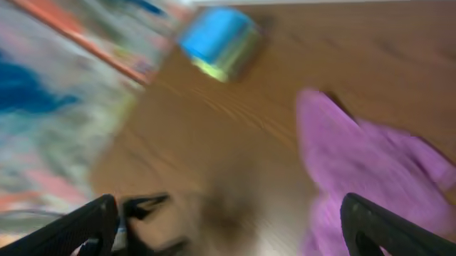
Q1. Tool tip moves 7.5 inches along its heading. Still short of the cloth at [366, 159] afterwards? Reply YES or NO.
A1. YES

Q2. How should I move, left or right, to get my gripper in line with the cloth at [366, 159]?
A2. right

